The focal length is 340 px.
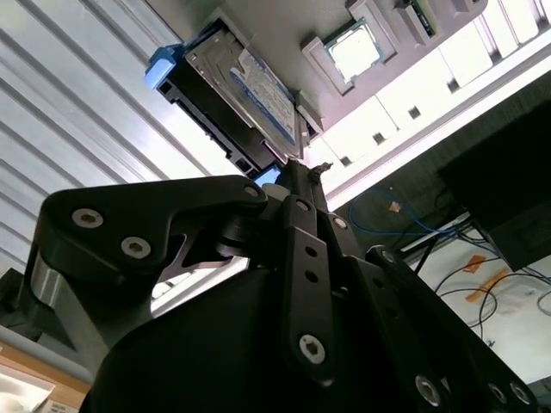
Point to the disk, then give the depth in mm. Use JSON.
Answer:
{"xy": [245, 95], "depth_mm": 188}

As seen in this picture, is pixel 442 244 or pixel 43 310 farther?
pixel 442 244

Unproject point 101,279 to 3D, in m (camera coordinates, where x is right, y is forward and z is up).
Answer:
(-0.036, 0.070, -0.015)

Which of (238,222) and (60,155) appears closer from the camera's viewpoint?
(238,222)

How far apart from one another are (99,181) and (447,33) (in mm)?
362

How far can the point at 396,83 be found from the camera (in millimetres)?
307

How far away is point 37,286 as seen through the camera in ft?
0.250

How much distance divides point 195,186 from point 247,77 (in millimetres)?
134

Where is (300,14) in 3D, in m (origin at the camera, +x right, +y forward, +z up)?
(0.021, 0.270, 0.152)

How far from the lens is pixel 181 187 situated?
0.325 feet

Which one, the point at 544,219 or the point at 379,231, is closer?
the point at 544,219

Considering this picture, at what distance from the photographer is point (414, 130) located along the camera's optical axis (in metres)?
0.331

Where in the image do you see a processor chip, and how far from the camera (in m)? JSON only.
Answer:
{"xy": [353, 48], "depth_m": 0.273}

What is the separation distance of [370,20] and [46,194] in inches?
14.59

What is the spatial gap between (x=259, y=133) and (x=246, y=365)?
12.9 centimetres

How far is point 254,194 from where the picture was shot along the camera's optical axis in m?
0.112

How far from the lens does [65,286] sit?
0.235ft

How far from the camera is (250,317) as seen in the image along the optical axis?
0.240 feet

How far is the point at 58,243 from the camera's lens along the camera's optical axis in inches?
2.73
